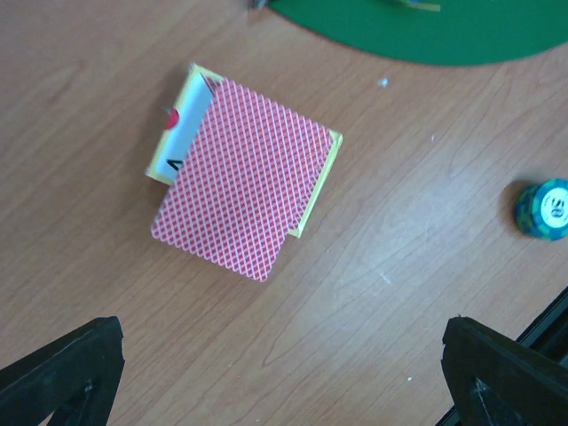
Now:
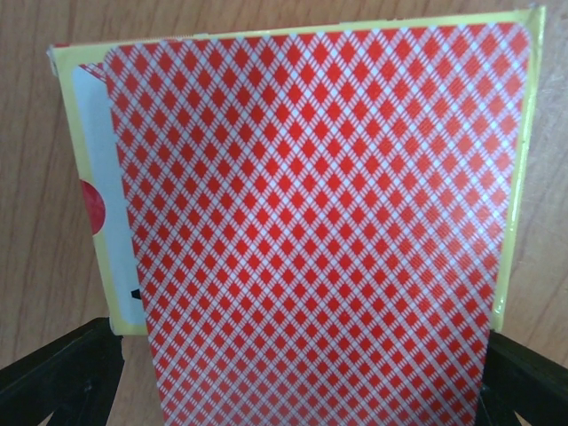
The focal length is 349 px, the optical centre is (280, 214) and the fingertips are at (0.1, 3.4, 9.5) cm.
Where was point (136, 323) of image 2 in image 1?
[160, 173]
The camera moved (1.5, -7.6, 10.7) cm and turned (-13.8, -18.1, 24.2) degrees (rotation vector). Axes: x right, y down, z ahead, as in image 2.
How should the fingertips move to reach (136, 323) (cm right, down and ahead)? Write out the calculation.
In image 1: (160, 173)
Lens distortion: small
With the camera's turn undone = (160, 173) rotated by (13.8, 18.1, -24.2) degrees = (246, 121)
Shift in y = 121 - 323 = -202 px
Pixels from centre = 121 - 214 = -93 px
Depth = (focal length · move down - pixels from centre · move ahead) / shift = (349 · (-7.6) - (-93) · 10.7) / (-202) = (-2652.4 - (-995.1)) / (-202) = -1657.3 / (-202) = 8.2 cm
Right of the camera = (x - centre x) · depth / focal length = (136 - 280) · 8.2 / 349 = -3.4 cm
Down from the camera = (y - centre y) · depth / focal length = (323 - 214) · 8.2 / 349 = 2.6 cm
Offset = (right, down, depth) - fingertips = (-3.4, 2.6, 8.2) - (0.1, 3.4, 9.5) = (-3.5, -0.8, -1.3) cm
Would the fingertips close on that exact spot? maybe
